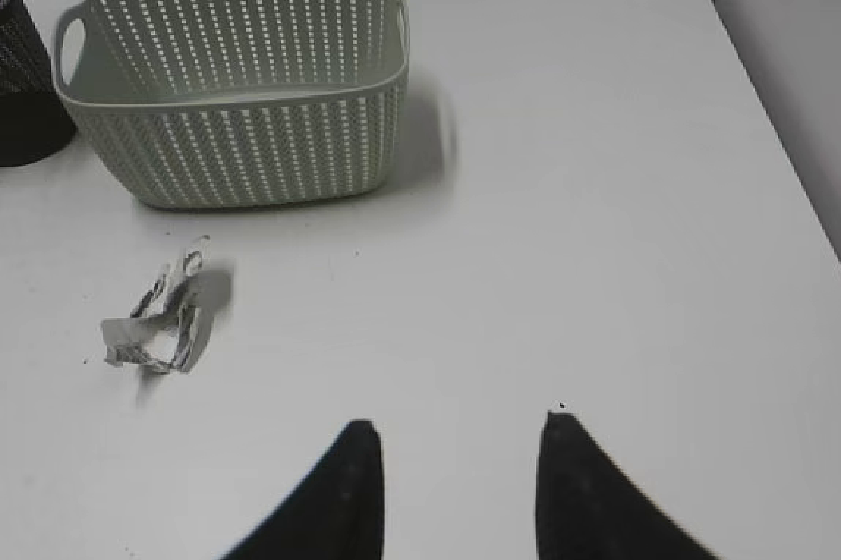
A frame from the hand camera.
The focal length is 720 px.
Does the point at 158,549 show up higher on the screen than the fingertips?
no

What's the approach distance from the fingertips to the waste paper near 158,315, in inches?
10.7

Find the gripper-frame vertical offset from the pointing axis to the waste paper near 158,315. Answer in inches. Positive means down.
+3.5

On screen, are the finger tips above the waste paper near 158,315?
no

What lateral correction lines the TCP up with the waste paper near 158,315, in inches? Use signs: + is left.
+6.5

